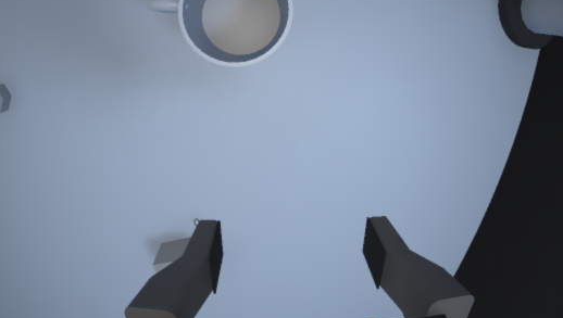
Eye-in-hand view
- range to the point at (244, 29): 31 centimeters
- range to the mug at (232, 10): 30 centimeters
- the point at (270, 16) depth value: 31 centimeters
